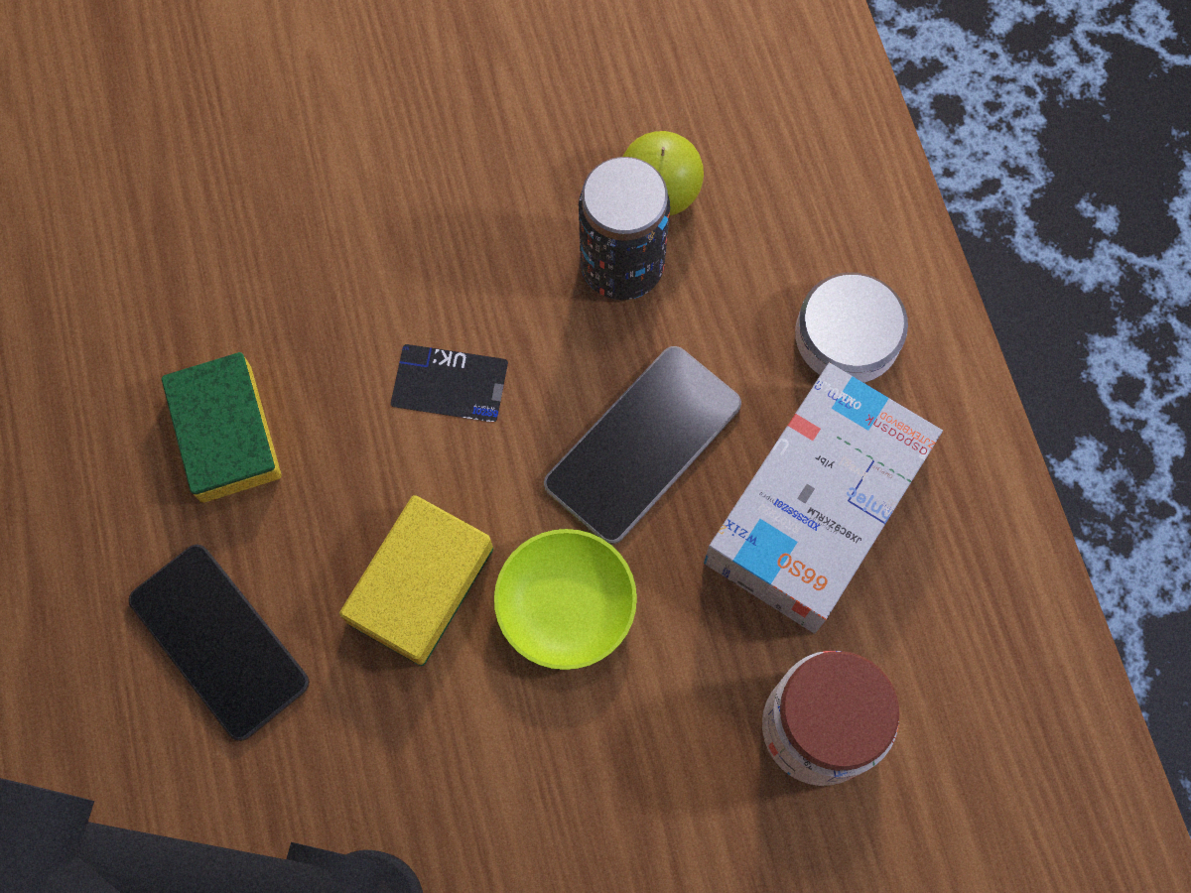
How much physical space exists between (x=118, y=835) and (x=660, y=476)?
1.922 ft

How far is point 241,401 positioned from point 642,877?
0.468 meters

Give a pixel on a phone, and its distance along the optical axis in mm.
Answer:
(218, 642), 1071 mm

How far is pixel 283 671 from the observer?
1065 millimetres

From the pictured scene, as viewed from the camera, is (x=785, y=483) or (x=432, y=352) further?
(x=432, y=352)

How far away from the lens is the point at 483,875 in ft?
3.371

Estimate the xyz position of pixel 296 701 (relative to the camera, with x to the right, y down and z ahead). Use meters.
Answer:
(-0.223, 0.190, 1.066)

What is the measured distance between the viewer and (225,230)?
3.885ft

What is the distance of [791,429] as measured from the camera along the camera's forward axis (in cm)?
106.9

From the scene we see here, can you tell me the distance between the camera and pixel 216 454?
1.094 meters

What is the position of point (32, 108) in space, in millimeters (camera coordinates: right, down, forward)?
(-480, -288, 1220)

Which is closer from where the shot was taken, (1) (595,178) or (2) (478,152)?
(1) (595,178)

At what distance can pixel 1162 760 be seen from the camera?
179.6cm

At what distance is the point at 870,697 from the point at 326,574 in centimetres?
41.9

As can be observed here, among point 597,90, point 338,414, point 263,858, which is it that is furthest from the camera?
point 597,90

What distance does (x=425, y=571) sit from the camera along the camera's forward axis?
105.9 cm

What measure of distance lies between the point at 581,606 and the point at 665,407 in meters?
0.171

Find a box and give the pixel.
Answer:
(822,497)

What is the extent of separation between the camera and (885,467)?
106.0 centimetres
